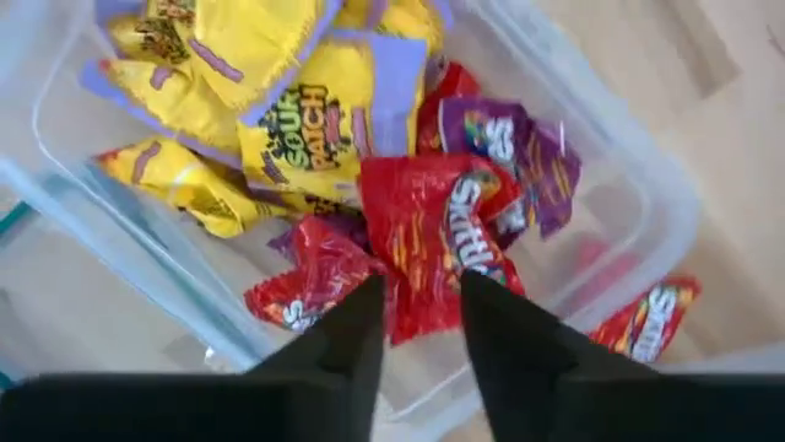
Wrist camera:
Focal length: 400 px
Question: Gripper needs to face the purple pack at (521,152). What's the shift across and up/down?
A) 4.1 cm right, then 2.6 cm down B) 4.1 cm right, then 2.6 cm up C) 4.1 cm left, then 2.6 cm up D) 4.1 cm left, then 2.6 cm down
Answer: B

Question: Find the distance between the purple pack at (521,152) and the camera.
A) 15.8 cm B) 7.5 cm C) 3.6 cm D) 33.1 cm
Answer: A

